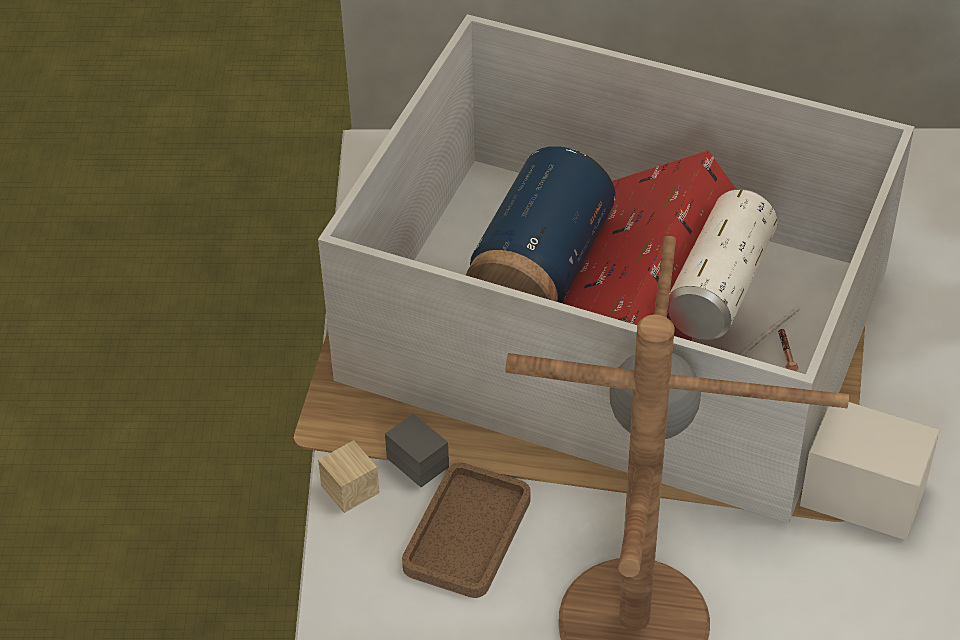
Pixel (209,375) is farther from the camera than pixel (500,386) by 1.32 m.
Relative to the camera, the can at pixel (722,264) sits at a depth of 1.50 m.
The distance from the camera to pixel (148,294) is 3.00 m.
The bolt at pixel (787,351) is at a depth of 1.65 m.
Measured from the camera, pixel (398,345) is 1.58 m away.
